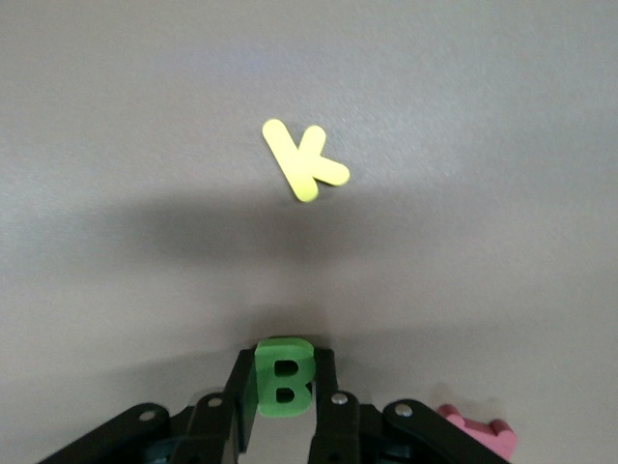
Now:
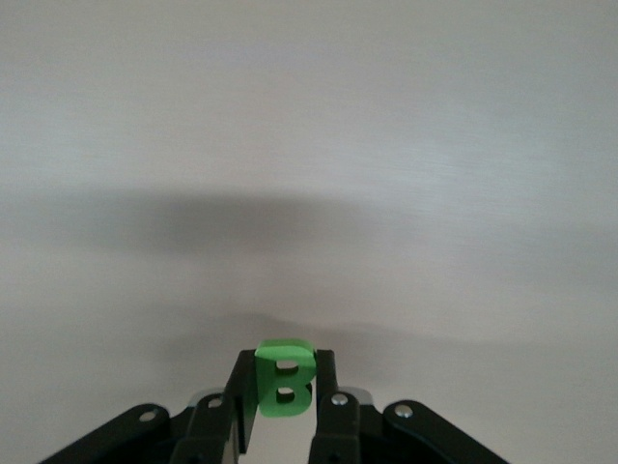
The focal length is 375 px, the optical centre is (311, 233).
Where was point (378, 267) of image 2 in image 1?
out of view
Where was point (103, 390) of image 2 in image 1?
out of view
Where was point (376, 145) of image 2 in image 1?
out of view
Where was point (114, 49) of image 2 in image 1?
out of view
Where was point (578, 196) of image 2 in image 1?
[41, 87]
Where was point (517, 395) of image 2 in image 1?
[68, 353]
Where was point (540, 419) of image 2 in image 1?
[106, 373]
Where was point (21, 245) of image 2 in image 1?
out of view
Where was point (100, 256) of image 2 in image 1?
out of view
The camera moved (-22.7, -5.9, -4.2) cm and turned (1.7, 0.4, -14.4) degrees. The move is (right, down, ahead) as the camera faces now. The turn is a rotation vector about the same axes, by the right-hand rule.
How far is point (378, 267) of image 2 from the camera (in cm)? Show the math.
In image 1: out of view, so can't triangulate
Depth by eye ≈ 19.6 cm
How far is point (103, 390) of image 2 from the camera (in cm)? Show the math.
In image 1: out of view, so can't triangulate
Depth by eye ≈ 20.8 cm
